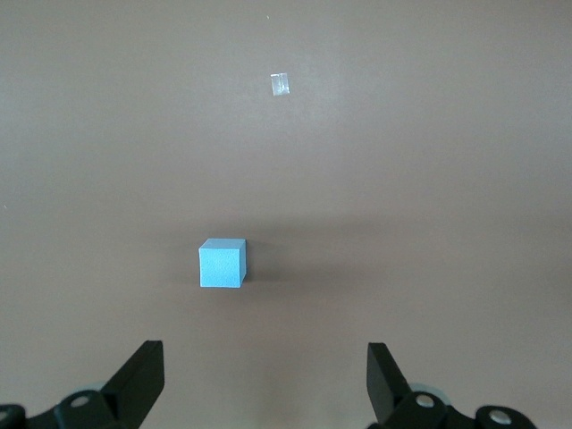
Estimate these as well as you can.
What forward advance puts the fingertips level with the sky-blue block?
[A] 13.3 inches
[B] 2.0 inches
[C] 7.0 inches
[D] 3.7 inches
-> A
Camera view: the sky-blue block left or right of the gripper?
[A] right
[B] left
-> B
